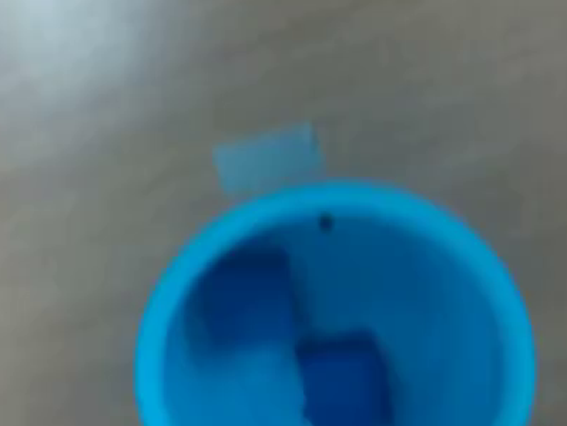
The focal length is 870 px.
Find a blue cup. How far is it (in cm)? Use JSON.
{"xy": [385, 267], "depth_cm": 27.7}
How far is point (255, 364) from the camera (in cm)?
28.9
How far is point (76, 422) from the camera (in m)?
0.303
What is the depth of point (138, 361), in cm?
21.9
